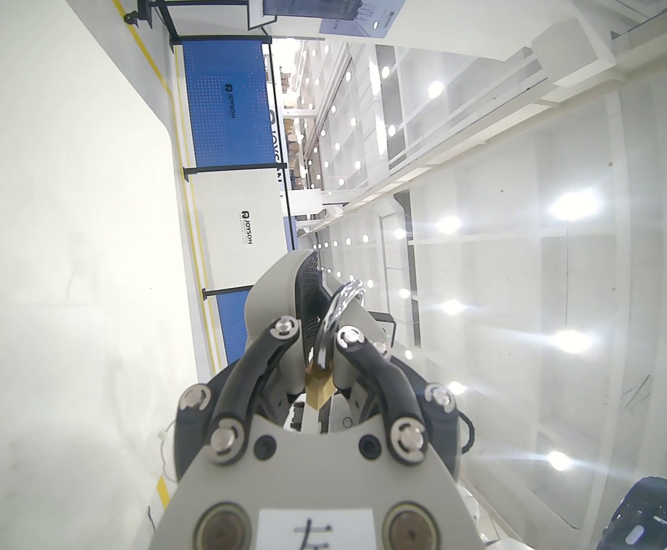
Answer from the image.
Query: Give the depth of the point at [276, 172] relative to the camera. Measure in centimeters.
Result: Around 286.9 cm
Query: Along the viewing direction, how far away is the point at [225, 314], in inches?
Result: Around 113.1 in
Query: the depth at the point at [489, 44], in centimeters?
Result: Around 267.8 cm
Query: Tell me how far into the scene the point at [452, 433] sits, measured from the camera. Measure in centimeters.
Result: Around 6.5 cm
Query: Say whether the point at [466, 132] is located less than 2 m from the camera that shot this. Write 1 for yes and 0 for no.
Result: 0
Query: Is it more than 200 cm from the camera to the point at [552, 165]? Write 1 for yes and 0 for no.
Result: 1
